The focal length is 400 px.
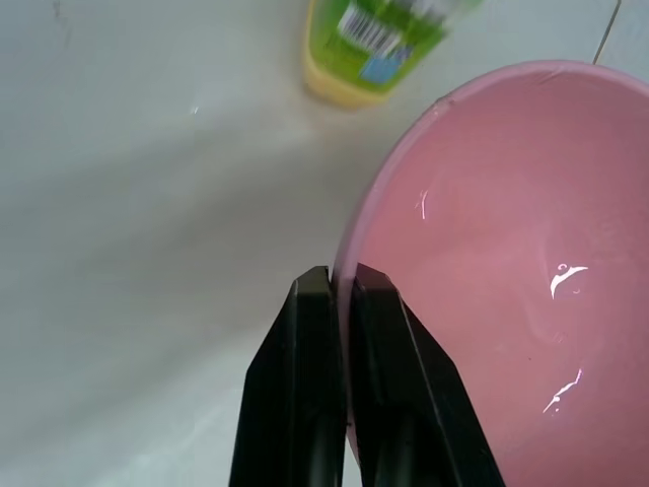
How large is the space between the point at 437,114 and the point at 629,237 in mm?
109

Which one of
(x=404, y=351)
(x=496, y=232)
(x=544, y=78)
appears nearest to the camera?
(x=404, y=351)

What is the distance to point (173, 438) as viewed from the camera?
21.9 centimetres

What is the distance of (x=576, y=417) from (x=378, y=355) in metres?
0.128

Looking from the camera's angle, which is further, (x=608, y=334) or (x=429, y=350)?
(x=608, y=334)

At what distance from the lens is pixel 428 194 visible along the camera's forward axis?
12.4cm

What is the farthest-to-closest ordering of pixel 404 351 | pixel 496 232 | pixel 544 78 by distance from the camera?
pixel 496 232
pixel 544 78
pixel 404 351

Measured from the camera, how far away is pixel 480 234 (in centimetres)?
13.6

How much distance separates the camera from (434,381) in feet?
0.207

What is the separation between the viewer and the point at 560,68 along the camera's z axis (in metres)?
0.093

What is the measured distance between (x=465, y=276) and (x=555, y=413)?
6.5cm

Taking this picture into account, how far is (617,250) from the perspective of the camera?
0.478 feet

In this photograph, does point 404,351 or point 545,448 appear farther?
point 545,448

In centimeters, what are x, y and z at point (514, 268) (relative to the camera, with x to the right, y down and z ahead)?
(7.0, 0.9, 14.2)

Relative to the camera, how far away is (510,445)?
0.141 m

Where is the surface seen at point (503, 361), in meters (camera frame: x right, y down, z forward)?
(0.066, 0.043, 0.143)

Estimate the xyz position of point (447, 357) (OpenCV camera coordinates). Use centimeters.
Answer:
(2.2, 1.9, 6.7)

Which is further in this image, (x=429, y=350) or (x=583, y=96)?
(x=583, y=96)

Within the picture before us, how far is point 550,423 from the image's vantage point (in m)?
0.146

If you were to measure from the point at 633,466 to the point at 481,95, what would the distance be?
146 mm

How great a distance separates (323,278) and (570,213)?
10.8 cm

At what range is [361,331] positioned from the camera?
0.071m
